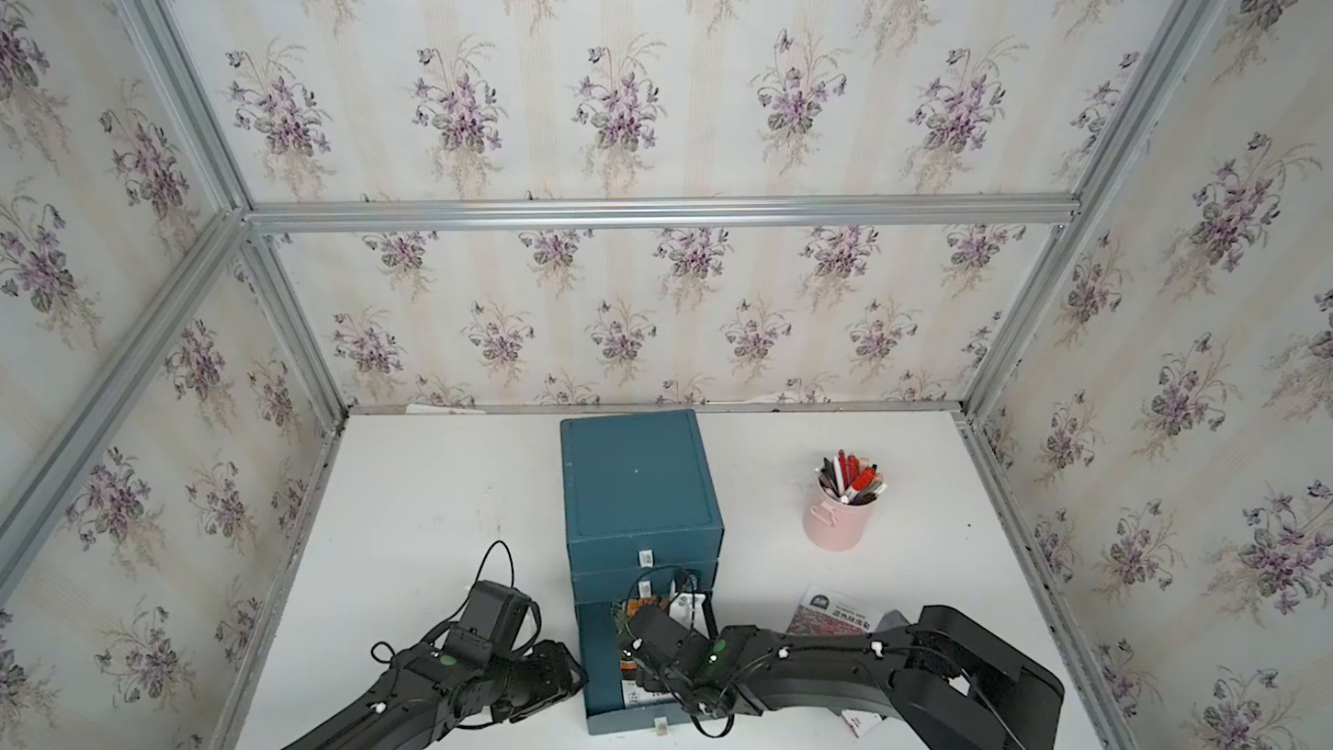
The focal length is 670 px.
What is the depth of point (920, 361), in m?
1.21
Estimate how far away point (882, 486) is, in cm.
95.2
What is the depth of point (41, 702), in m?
0.65
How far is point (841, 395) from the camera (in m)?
1.26
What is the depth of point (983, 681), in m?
0.51
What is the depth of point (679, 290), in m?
1.10
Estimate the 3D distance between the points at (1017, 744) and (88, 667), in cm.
88.8
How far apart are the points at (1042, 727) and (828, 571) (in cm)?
54.1
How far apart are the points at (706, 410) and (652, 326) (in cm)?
20.3
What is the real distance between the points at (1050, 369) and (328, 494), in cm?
118.9
